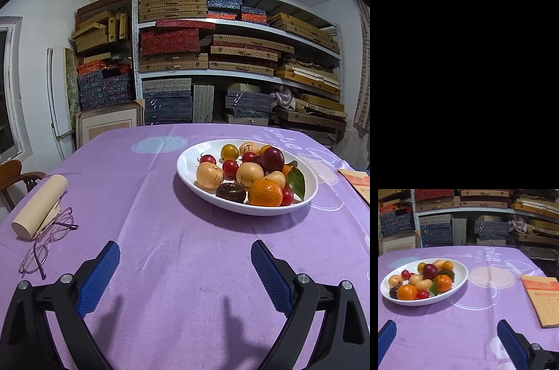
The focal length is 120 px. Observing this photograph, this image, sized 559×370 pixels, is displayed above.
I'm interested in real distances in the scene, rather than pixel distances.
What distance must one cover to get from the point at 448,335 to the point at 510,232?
1479 millimetres

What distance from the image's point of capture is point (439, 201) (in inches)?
45.46

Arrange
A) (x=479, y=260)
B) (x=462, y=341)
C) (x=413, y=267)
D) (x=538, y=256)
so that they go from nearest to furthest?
(x=462, y=341)
(x=413, y=267)
(x=479, y=260)
(x=538, y=256)

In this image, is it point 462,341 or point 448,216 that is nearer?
point 462,341

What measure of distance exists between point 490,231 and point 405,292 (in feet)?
4.260

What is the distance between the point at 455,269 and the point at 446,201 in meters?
1.160

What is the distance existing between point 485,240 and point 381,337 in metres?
1.413

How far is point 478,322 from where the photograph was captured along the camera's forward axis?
0.231 metres

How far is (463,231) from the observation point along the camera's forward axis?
4.526 feet

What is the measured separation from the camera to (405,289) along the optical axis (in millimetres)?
238

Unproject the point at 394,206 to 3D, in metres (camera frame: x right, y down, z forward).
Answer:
(-0.989, -1.068, 1.283)

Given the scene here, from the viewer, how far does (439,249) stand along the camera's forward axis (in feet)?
2.334

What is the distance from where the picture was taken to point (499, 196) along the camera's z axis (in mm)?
1098

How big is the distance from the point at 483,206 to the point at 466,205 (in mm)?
192

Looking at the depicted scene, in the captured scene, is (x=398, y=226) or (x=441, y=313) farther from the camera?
(x=398, y=226)

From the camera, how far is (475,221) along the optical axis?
4.264 ft

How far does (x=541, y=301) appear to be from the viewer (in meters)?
0.275

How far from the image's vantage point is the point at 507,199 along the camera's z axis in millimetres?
1164

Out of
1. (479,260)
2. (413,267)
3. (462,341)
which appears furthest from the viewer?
(479,260)

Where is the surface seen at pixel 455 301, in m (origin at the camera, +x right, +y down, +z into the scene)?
(-0.031, 0.052, 0.287)

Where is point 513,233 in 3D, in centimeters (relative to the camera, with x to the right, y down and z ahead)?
(56.2, -55.3, 134.4)

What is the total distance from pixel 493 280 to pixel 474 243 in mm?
1145

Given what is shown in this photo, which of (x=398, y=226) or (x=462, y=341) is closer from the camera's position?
(x=462, y=341)
